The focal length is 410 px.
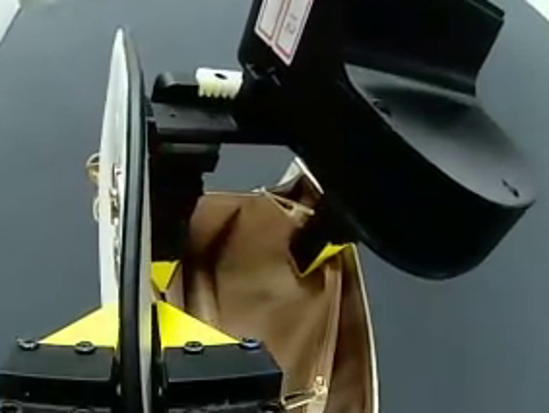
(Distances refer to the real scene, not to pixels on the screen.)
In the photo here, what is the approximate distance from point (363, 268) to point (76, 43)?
0.49 metres

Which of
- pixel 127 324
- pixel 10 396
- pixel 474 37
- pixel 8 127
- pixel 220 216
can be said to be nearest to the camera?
pixel 10 396

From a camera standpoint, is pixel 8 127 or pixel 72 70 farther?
pixel 72 70

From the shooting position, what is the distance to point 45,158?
39.1 centimetres

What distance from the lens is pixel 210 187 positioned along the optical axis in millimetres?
386

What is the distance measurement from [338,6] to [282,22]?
2.5 centimetres

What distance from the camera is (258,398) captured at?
8.4 cm

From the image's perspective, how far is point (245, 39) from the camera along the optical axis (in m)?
0.15

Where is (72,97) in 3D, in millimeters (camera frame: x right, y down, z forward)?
(-244, -134, 448)

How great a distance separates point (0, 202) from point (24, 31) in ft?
1.19

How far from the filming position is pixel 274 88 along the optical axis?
135mm

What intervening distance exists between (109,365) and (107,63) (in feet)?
1.64

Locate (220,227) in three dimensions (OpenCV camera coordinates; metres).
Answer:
(-0.037, 0.015, 0.284)

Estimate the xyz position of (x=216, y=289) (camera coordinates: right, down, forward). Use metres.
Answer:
(-0.040, 0.060, 0.290)

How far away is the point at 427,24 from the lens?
110mm

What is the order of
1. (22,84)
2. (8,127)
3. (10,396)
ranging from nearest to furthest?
(10,396) → (8,127) → (22,84)

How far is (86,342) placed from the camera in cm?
8.5

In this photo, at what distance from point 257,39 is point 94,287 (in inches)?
10.38

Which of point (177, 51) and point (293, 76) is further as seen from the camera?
point (177, 51)

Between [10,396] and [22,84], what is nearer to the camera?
[10,396]

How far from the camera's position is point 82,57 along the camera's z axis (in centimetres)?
49.4

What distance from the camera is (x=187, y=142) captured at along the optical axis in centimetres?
13.7

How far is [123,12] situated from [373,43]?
1.921 feet
